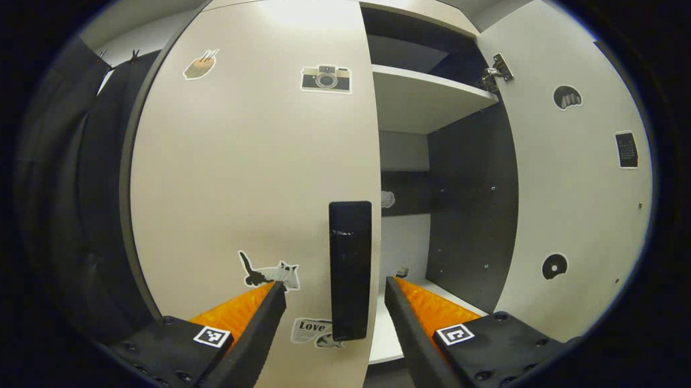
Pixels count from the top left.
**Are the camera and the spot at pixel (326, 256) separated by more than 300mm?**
No.

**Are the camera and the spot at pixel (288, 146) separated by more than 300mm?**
No.

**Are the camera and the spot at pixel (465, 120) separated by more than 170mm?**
Yes.

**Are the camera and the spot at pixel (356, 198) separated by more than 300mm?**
No.

